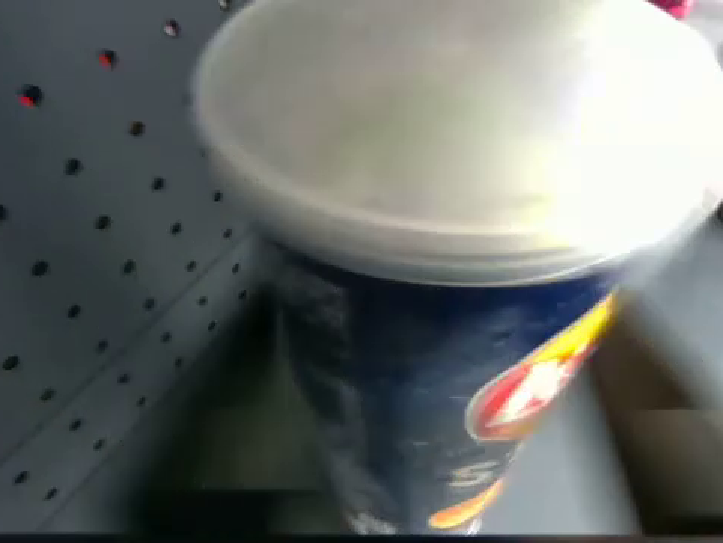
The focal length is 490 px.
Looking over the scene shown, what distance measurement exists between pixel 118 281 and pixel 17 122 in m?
0.07

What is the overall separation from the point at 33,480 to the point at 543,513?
22.7cm

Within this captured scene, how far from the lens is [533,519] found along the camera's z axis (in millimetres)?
227

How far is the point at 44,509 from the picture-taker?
0.23 meters

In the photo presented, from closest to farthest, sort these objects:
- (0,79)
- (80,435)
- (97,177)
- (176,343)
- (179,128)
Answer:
1. (0,79)
2. (97,177)
3. (179,128)
4. (80,435)
5. (176,343)

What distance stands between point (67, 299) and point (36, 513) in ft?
0.34

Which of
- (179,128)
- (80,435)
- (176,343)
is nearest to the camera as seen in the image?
(179,128)

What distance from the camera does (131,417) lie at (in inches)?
9.90

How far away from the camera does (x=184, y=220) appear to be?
0.755ft

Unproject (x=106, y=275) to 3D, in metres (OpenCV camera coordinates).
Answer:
(-0.103, 0.002, 0.206)

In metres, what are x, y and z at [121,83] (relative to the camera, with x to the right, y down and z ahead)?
(-0.083, -0.065, 0.178)

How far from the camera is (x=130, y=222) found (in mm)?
206

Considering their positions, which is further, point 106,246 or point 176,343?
point 176,343

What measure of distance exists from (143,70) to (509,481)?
0.777 ft

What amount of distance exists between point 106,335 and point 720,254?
0.38 metres

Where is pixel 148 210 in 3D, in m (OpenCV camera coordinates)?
(-0.088, -0.025, 0.210)

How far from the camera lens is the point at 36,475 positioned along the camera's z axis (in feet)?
0.72

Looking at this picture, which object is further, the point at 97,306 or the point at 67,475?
the point at 67,475

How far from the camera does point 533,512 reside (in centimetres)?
22.8

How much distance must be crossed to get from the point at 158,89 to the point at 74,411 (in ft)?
0.46

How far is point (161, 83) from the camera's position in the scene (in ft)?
0.62

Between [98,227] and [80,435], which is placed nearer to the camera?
[98,227]

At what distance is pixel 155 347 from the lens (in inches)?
9.71
